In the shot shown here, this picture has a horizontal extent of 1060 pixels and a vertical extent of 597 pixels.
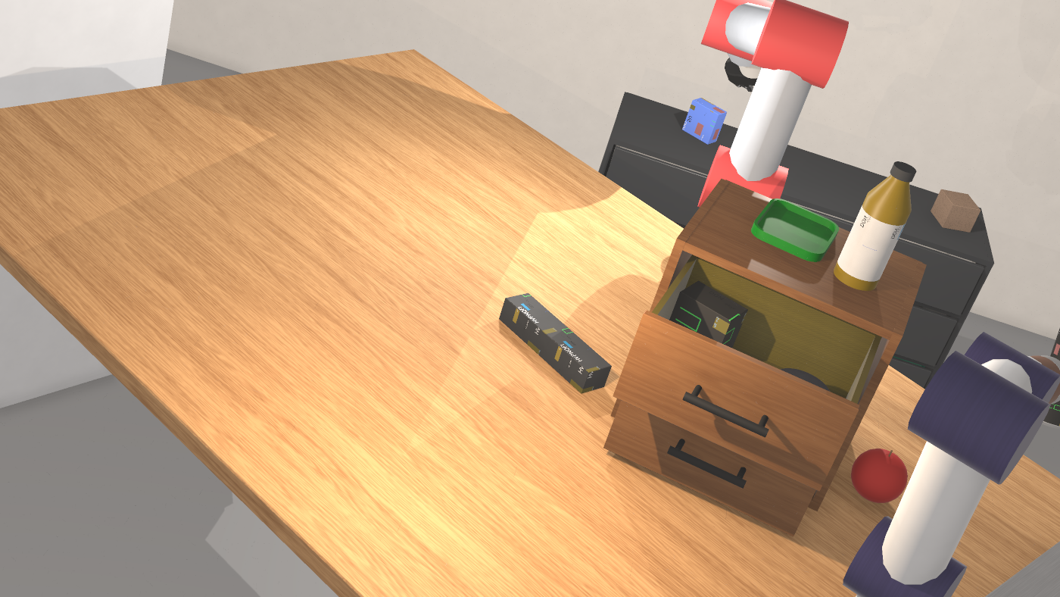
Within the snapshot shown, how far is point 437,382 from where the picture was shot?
1983 millimetres

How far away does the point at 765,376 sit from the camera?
1696 mm

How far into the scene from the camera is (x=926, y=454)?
4.793 ft

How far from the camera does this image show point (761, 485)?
73.51 inches

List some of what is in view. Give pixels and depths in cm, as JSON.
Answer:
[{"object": "bottle", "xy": [876, 230], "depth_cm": 185.1}]

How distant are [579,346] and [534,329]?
0.074 meters

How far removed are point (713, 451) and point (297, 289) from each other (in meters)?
0.647

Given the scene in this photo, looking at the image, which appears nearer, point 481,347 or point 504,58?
point 481,347

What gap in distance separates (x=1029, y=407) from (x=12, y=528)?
81.27 inches

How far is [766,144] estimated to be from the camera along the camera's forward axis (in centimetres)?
229.3

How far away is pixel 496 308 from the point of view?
218.5 centimetres

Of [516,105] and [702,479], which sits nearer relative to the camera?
[702,479]

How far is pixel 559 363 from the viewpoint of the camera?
207.5 centimetres

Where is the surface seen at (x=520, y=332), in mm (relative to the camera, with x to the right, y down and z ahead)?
(-14, 50, 2129)

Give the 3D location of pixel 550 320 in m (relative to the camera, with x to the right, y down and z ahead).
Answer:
(0.031, 0.032, 2.123)

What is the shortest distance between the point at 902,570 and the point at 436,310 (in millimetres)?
839

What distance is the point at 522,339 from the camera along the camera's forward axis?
212.9 cm

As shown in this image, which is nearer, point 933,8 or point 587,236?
point 587,236
